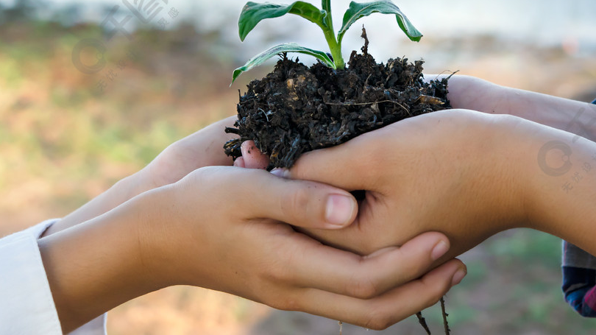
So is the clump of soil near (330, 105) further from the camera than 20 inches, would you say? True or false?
False
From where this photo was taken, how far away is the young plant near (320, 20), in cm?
It's 34.3 centimeters away.
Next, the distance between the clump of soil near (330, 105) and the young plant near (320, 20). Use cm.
4.9 centimeters
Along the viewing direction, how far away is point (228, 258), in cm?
31.0 centimeters, roughly.
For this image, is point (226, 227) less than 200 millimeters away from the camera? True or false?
False
